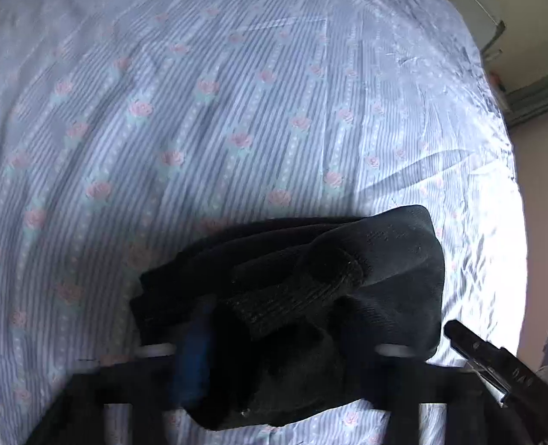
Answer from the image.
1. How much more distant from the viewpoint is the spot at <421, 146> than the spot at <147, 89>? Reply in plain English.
With the spot at <147, 89> set to zero depth, the spot at <421, 146> sits at 141 millimeters.
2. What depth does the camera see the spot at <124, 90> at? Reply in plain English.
The spot at <124, 90> is at a depth of 200 millimeters.
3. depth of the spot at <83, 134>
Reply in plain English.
Looking through the camera, the spot at <83, 134> is about 180 millimeters away.
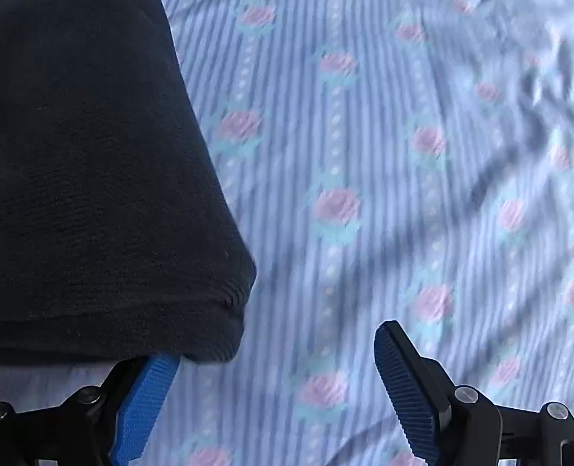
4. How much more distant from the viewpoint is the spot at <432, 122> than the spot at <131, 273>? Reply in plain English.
With the spot at <131, 273> set to zero depth, the spot at <432, 122> sits at 92 millimeters.
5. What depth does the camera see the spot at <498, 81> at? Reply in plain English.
The spot at <498, 81> is at a depth of 186 millimeters.
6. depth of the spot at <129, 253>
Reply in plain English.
Looking through the camera, the spot at <129, 253> is about 85 millimeters away.
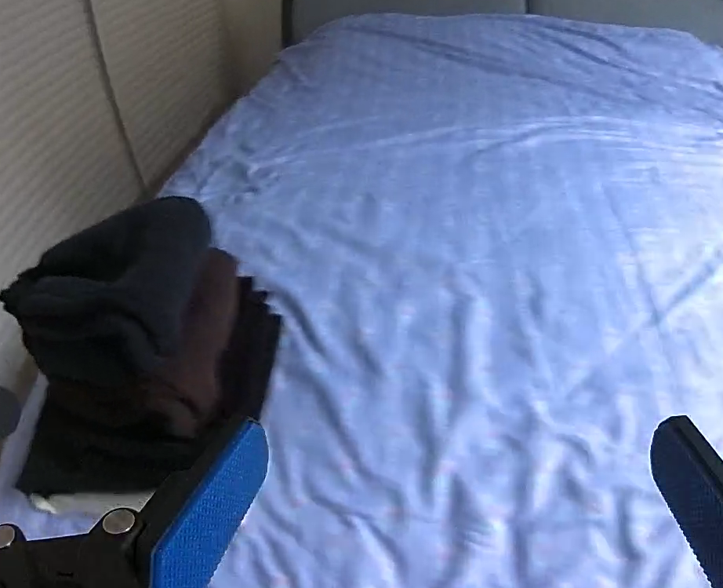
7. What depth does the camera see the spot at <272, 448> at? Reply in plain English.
The spot at <272, 448> is at a depth of 516 millimeters.
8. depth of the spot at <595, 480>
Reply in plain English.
Looking through the camera, the spot at <595, 480> is about 418 millimeters away.
